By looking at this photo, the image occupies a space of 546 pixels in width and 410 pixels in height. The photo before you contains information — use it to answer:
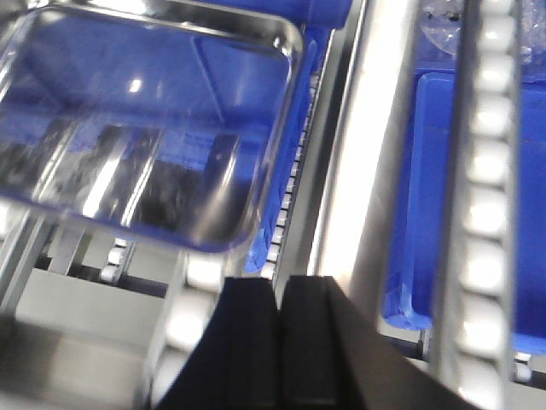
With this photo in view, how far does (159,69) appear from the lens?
36.3 cm

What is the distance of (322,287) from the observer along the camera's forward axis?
11.0 cm

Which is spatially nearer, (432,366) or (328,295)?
(328,295)

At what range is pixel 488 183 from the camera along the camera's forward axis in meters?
0.272

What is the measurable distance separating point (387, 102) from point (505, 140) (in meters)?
0.084

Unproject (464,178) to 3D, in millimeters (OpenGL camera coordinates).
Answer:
(124, 9, -276)

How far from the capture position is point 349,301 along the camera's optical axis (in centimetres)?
10.3

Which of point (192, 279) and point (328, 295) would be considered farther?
point (192, 279)

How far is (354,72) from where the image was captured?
0.293m

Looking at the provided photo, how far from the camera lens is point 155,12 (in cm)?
35.1

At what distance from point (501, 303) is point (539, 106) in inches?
25.05

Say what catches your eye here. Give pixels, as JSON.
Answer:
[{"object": "tray", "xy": [145, 129]}]

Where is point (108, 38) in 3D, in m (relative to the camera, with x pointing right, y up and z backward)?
(-0.139, 0.130, -0.359)

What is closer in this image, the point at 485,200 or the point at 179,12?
the point at 485,200

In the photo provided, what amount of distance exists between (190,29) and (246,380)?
326 millimetres

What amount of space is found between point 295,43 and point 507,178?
0.185 m

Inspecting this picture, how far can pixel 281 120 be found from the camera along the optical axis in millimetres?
305

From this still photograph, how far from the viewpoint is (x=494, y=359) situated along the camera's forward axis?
0.790 ft
